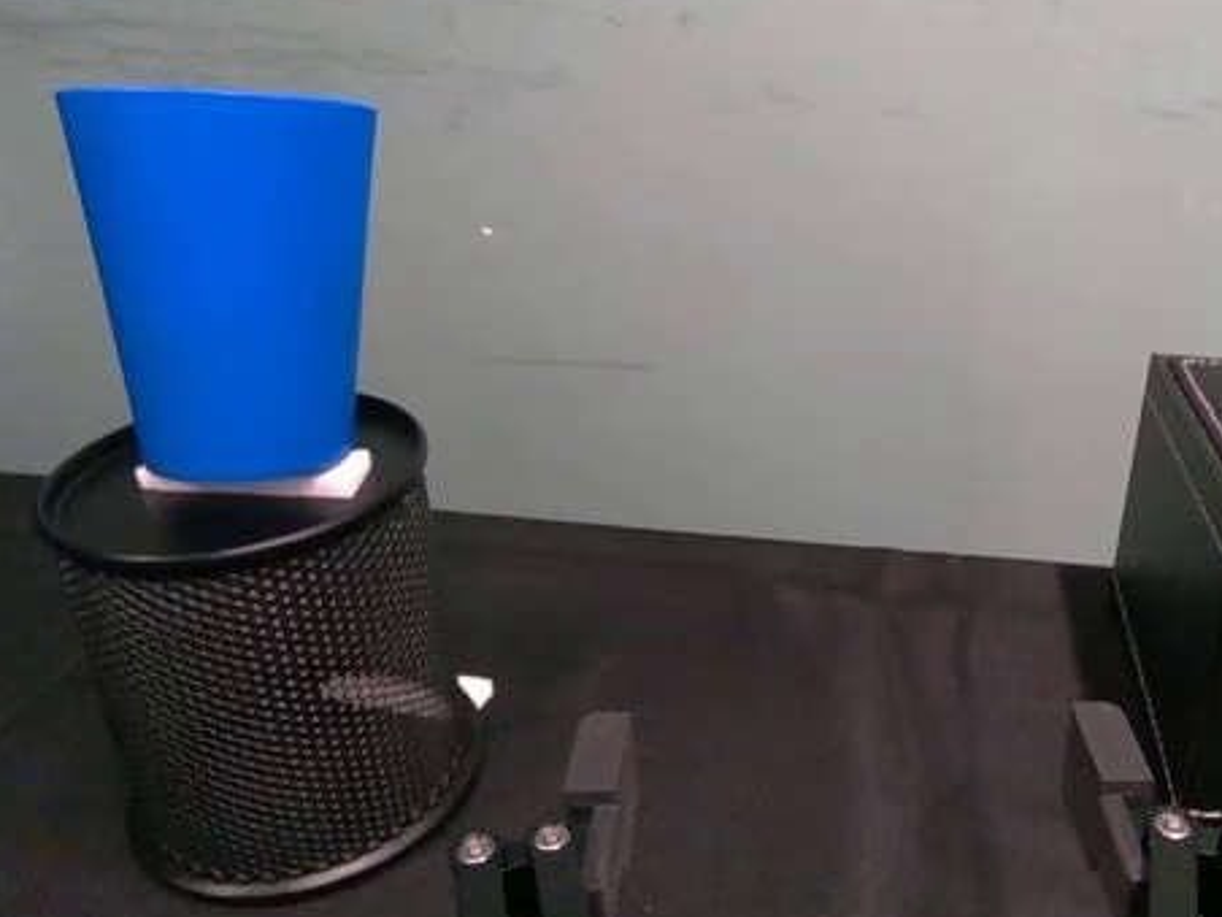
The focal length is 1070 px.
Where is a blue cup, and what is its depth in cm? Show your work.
Pixel: (223, 198)
Opposite edges: (214, 90), (214, 480)
Size in pixels = 480 - 90 = 390 px
True size ≈ 8.1 cm
Distance from the camera = focal length × true size / size in pixels = 1070 × 8.1 / 390 = 22.2 cm
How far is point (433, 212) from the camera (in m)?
0.698
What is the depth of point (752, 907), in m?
0.255
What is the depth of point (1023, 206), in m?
0.660
